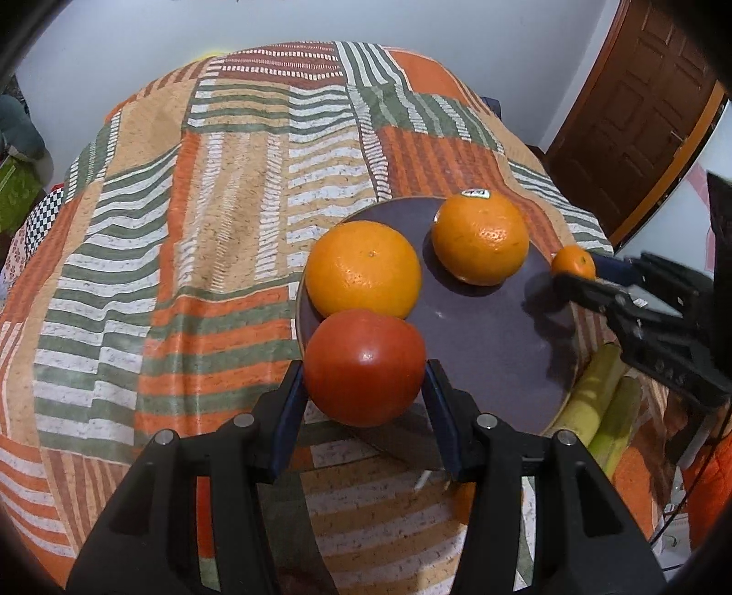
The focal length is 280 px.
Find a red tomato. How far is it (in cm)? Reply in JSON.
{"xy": [364, 360], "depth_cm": 8.9}
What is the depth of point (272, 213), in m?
0.218
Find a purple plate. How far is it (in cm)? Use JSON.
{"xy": [502, 343], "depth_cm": 17.4}
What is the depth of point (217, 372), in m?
0.142
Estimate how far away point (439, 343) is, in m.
0.170
